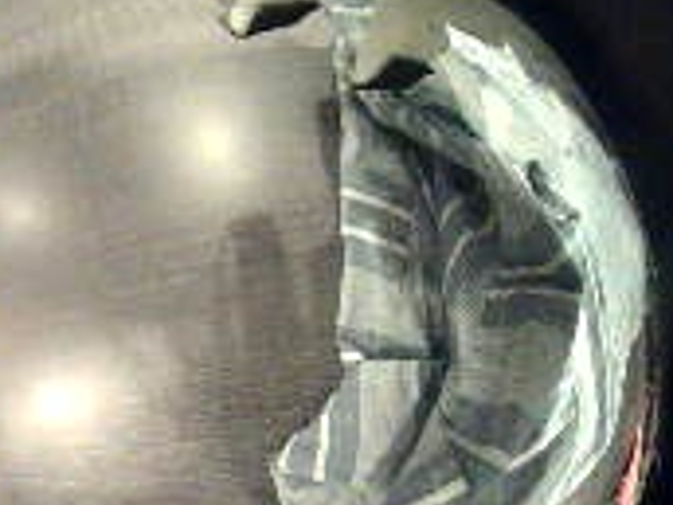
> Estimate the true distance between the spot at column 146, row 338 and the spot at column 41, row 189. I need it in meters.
Approx. 0.084 m
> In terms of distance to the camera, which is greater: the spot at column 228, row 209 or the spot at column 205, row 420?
The spot at column 228, row 209
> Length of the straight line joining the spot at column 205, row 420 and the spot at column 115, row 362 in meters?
Approx. 0.043 m
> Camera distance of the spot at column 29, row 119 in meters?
Approx. 0.095 m
